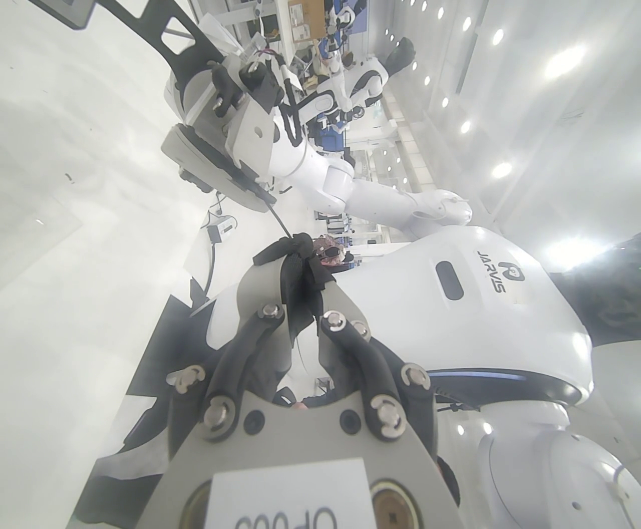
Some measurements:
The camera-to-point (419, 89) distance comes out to 543 centimeters.
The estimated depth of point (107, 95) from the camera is 32 centimeters.
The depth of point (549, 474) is 25 centimeters.
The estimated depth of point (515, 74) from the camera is 359 centimeters.
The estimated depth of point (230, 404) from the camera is 6 centimeters.
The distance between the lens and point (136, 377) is 62 centimeters.
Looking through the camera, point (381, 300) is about 38 centimeters away.
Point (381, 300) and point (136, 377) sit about 70 centimeters from each other.
